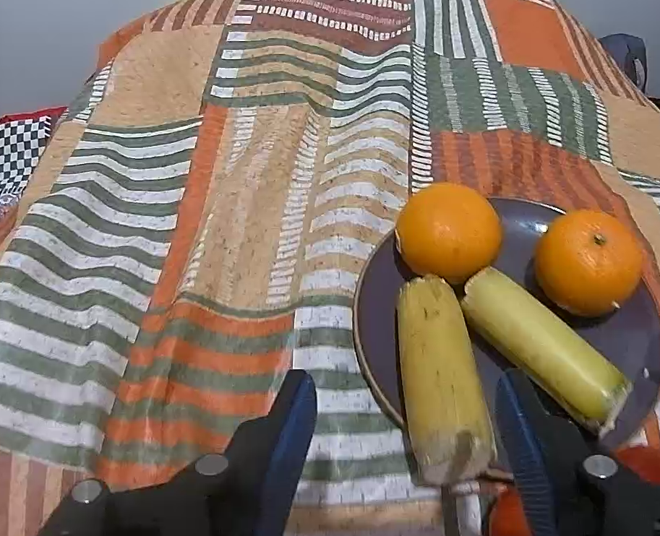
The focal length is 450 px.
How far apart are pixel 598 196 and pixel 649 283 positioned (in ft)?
0.314

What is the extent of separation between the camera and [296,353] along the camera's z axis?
245mm

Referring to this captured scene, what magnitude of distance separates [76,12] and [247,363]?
129.1 cm

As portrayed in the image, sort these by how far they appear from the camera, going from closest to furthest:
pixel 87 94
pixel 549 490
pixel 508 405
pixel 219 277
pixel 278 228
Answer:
pixel 549 490
pixel 508 405
pixel 219 277
pixel 278 228
pixel 87 94

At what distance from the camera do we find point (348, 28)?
1.420 ft

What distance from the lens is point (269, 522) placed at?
77 mm

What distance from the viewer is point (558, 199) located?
0.324 metres

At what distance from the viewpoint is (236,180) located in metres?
0.318

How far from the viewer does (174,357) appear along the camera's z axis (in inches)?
9.37

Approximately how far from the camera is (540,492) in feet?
0.247

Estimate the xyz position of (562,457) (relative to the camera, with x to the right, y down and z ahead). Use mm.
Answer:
(47, 40, 78)

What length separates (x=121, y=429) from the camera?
0.217 metres

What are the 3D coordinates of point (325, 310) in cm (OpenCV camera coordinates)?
(-0.3, 2.4, 25.4)

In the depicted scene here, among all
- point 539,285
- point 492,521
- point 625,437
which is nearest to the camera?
point 492,521

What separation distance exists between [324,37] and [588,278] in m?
0.347

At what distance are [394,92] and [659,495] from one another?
37.2 centimetres

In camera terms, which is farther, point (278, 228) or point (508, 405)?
point (278, 228)

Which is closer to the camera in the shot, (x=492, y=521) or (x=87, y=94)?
(x=492, y=521)

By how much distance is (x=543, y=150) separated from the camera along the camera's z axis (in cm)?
35.9

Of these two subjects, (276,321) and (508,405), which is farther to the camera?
(276,321)

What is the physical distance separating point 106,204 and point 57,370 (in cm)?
14.0

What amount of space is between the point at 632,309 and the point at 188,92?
15.89 inches

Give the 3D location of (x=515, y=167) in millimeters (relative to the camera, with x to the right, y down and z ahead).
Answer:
(151, -84, 338)
